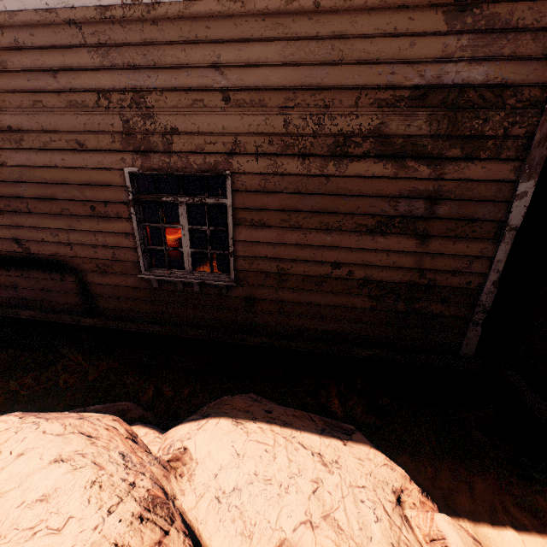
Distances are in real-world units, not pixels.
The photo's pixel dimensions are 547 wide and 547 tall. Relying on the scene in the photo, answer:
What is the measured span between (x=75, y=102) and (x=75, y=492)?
157 inches

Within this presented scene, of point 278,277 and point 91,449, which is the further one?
point 278,277

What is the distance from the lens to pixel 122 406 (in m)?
3.79

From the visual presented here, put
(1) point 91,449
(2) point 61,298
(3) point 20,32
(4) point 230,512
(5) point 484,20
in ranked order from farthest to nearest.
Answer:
(2) point 61,298 > (3) point 20,32 > (5) point 484,20 > (4) point 230,512 > (1) point 91,449

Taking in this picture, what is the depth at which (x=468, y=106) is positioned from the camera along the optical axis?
9.07ft

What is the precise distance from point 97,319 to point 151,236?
5.69 feet

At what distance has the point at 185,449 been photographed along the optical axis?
8.73 feet

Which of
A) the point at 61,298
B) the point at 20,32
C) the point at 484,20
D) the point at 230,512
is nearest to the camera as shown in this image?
the point at 230,512

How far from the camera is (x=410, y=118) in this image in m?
2.86

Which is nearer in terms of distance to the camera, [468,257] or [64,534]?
[64,534]

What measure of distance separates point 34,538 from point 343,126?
3.88 m

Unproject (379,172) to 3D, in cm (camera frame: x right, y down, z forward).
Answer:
(121, -115, 310)

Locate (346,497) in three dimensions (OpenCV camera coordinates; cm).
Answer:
(60, 183, 224)

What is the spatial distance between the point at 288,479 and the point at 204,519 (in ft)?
2.31

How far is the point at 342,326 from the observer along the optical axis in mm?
3930

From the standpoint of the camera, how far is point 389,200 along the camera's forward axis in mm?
3207

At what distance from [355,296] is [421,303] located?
2.83ft

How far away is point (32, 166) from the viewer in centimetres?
373

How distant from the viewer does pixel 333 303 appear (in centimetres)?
380

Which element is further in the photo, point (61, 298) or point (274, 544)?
point (61, 298)

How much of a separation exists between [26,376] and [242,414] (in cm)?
419

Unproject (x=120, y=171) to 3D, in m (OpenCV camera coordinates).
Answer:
(-1.99, -1.33, 3.57)

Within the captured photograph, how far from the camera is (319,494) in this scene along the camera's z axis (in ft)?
7.28
